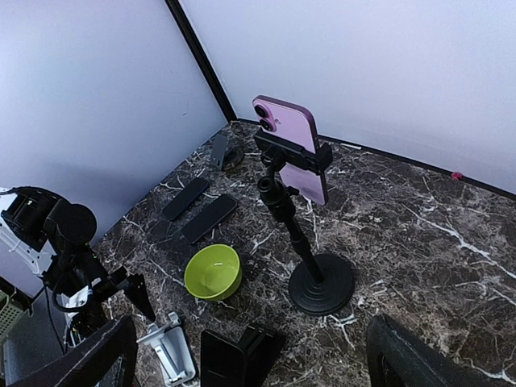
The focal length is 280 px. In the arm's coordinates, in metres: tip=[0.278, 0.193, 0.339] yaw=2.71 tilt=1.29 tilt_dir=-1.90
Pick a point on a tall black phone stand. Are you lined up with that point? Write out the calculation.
Tall black phone stand: at (322, 282)
Where the gripper would land, going straight down: below the image
Error right in the image ≈ 0.008 m
Error up in the image ≈ 0.180 m
Image right, in the arm's axes = (cos(yaw), sin(yaw)) = (cos(2.71), sin(2.71)) = (-0.908, 0.418)
Image up, in the arm's axes = (-sin(yaw), cos(yaw)) = (-0.418, -0.908)
Move = error right × image right + error up × image up = 0.008 × (-0.908, 0.418) + 0.180 × (-0.418, -0.908) = (-0.083, -0.160) m
Target = tip + move = (0.278, 0.193) + (-0.083, -0.160) = (0.195, 0.033) m
Distance to move = √((-0.083)² + (-0.160)²) = 0.180 m
Lined up (within 0.02 m)? 0.180 ≥ 0.02, so no
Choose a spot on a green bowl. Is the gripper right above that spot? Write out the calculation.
Green bowl: at (214, 272)
Where the gripper would land, going straight down: below the image
Error right in the image ≈ -0.192 m
Error up in the image ≈ 0.246 m
Image right, in the arm's axes = (cos(yaw), sin(yaw)) = (cos(2.71), sin(2.71)) = (-0.908, 0.418)
Image up, in the arm's axes = (-sin(yaw), cos(yaw)) = (-0.418, -0.908)
Move = error right × image right + error up × image up = -0.192 × (-0.908, 0.418) + 0.246 × (-0.418, -0.908) = (0.072, -0.304) m
Target = tip + move = (0.278, 0.193) + (0.072, -0.304) = (0.350, -0.111) m
Distance to move = √(0.072² + (-0.304)²) = 0.312 m
Lined up (within 0.02 m)? 0.312 ≥ 0.02, so no
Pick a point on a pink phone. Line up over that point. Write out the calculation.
Pink phone: at (297, 126)
Where the gripper would land, going straight down: below the image
Error right in the image ≈ 0.033 m
Error up in the image ≈ 0.191 m
Image right, in the arm's axes = (cos(yaw), sin(yaw)) = (cos(2.71), sin(2.71)) = (-0.908, 0.418)
Image up, in the arm's axes = (-sin(yaw), cos(yaw)) = (-0.418, -0.908)
Move = error right × image right + error up × image up = 0.033 × (-0.908, 0.418) + 0.191 × (-0.418, -0.908) = (-0.110, -0.160) m
Target = tip + move = (0.278, 0.193) + (-0.110, -0.160) = (0.168, 0.033) m
Distance to move = √((-0.110)² + (-0.160)²) = 0.194 m
Lined up before the move (within 0.02 m)? 0.194 ≥ 0.02, so no
